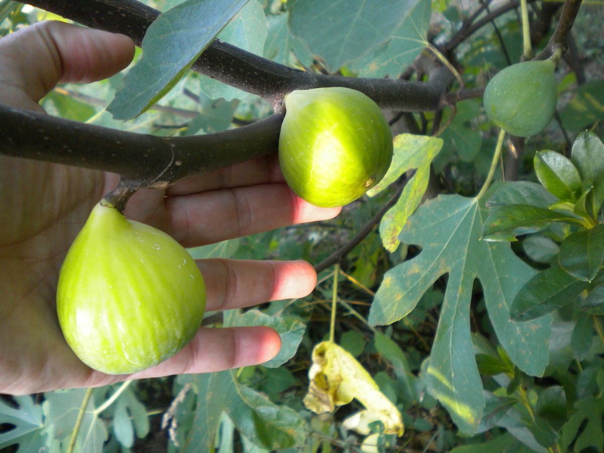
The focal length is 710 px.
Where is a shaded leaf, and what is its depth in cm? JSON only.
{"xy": [461, 266], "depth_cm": 37.1}
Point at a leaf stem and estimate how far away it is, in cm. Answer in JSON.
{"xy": [334, 304], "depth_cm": 43.6}
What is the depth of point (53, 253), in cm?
34.1
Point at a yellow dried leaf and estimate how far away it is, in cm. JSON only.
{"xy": [346, 387], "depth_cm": 42.1}
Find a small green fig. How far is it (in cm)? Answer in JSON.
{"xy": [127, 295], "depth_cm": 26.3}
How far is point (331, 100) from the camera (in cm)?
28.2
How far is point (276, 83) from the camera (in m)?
0.299
